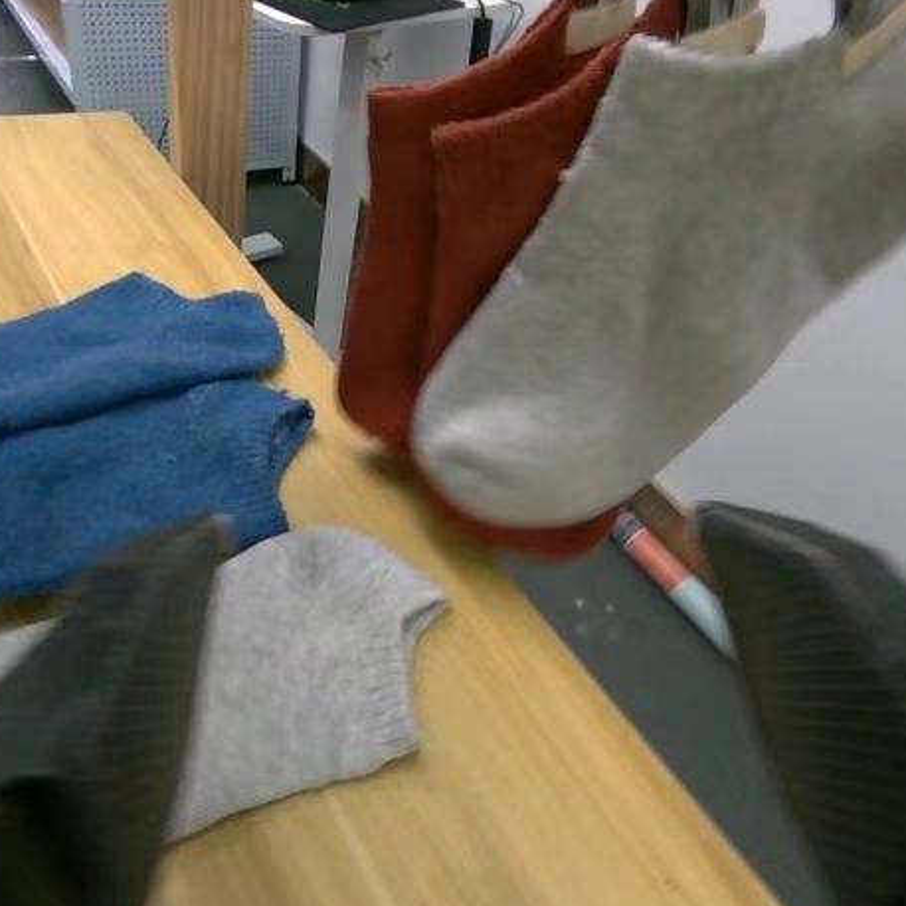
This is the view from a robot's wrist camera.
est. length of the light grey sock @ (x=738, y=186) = 168 mm
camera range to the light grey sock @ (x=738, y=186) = 200 mm
